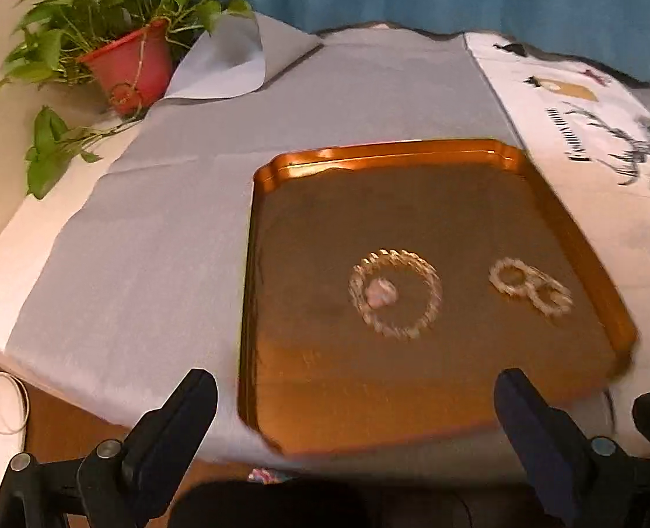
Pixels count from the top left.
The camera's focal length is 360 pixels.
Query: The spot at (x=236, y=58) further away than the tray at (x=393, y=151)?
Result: Yes
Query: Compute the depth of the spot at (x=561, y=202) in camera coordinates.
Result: ~24.4 cm
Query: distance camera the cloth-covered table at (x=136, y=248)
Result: ~29.9 cm
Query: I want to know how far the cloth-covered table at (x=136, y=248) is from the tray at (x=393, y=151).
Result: ~25.4 cm
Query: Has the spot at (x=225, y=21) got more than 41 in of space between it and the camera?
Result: No
